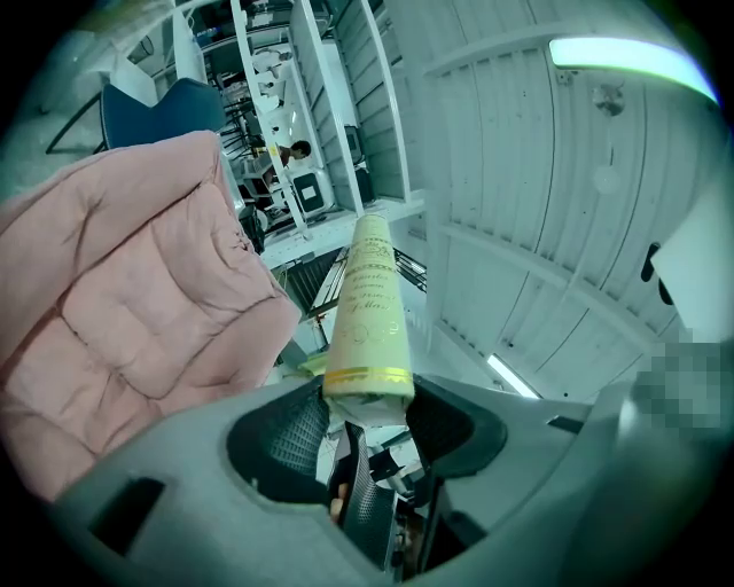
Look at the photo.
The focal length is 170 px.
Operator: which one is more distant the point at <419, 350> or the point at <493, 190>
Options: the point at <493, 190> | the point at <419, 350>
Robot: the point at <419, 350>
Operator: Quick sanity check: the point at <247, 355> more than 2 feet out from the camera?
Options: No | Yes
Robot: No
Operator: Estimate the distance between the camera and the point at <463, 149>.
Options: 8.7 feet | 4.8 feet
Robot: 4.8 feet
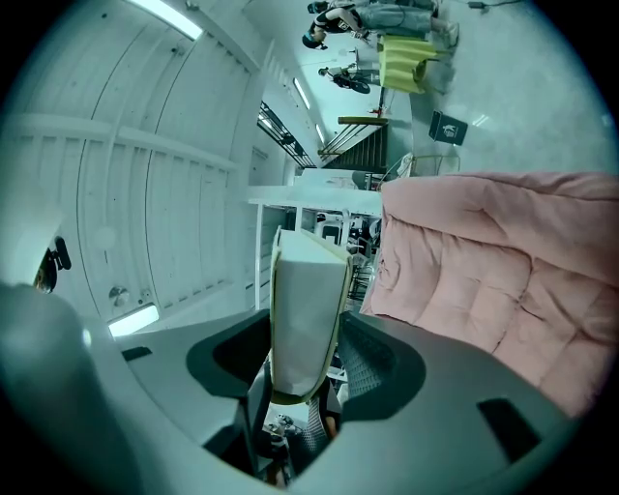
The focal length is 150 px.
Operator: which one is more distant the point at <201, 244> or the point at <418, 127>
Options: the point at <418, 127> | the point at <201, 244>
Robot: the point at <201, 244>
Operator: Quick sanity check: the point at <183, 228> more than 2 feet out from the camera?
Options: No | Yes
Robot: Yes
Operator: Estimate the distance between the camera and the point at <295, 119>.
Options: 10.8 feet | 6.0 feet | 3.3 feet | 1.9 feet
Robot: 10.8 feet
